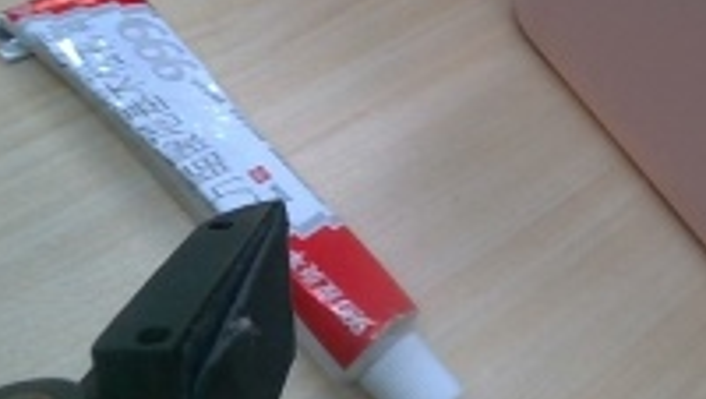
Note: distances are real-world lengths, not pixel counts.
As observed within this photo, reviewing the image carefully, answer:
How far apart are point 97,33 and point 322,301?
7.9cm

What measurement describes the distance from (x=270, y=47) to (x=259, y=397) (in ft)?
0.402

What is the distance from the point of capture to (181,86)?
0.569 feet

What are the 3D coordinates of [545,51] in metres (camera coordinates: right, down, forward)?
(0.053, -0.040, 0.204)

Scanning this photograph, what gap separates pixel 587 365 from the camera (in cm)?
17.3

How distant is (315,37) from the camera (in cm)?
19.9

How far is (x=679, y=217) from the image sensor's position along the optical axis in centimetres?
19.5

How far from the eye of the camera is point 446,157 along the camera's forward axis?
0.624 ft

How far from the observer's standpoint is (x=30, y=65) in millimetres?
181

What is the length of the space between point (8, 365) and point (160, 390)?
0.319 feet

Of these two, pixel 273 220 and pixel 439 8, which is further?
pixel 439 8

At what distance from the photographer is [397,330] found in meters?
0.150

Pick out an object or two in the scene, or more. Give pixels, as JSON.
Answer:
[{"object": "tube", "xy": [227, 192]}]

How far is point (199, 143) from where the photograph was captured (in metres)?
0.164

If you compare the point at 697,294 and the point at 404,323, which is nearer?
the point at 404,323

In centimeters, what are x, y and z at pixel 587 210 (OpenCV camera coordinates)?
(6.0, 0.3, 19.1)

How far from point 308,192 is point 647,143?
8.8 centimetres

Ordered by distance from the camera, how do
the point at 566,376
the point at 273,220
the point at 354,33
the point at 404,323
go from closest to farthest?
the point at 273,220 < the point at 404,323 < the point at 566,376 < the point at 354,33
